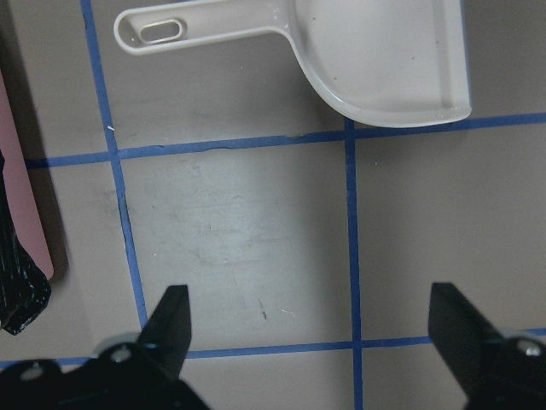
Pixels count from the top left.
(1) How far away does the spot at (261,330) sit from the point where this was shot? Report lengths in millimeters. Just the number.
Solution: 451
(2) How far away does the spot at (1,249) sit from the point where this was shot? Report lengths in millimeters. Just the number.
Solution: 355
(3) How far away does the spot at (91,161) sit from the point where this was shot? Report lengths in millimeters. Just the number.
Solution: 410
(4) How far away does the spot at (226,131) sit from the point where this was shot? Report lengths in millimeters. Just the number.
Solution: 400
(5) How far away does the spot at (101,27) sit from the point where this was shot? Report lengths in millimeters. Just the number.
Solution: 379
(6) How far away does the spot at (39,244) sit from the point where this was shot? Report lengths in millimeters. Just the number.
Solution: 417
